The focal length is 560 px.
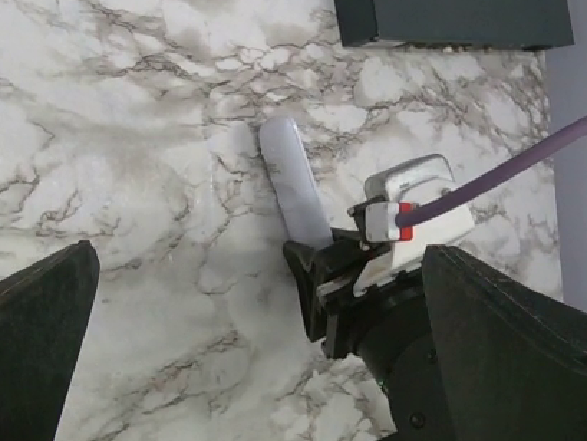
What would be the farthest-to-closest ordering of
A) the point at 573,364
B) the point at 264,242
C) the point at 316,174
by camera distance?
the point at 316,174
the point at 264,242
the point at 573,364

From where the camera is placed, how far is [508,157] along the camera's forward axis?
2.337 ft

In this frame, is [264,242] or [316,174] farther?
[316,174]

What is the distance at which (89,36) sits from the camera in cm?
34.7

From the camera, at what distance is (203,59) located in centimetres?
40.5

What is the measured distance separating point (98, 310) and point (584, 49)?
2.476 ft

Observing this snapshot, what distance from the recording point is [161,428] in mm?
372

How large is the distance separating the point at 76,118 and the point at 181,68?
8.7cm

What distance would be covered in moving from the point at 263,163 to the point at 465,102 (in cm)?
32.0

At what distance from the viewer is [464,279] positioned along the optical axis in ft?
0.386

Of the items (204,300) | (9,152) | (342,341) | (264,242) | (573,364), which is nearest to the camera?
(573,364)

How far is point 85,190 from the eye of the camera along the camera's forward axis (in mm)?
343

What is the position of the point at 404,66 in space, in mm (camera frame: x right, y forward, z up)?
(113, 570, 158)

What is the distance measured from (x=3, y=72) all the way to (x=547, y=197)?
701mm

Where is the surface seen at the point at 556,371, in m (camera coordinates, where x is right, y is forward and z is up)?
(0.037, 0.081, -0.021)

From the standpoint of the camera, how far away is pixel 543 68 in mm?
798

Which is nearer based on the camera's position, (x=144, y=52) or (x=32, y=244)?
(x=32, y=244)

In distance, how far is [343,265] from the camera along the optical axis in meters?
0.319

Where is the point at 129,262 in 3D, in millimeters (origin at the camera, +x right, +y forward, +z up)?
(-105, 361, -26)

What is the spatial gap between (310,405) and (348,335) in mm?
139

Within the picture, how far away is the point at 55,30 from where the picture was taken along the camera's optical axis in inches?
13.08

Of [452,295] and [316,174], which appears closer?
[452,295]
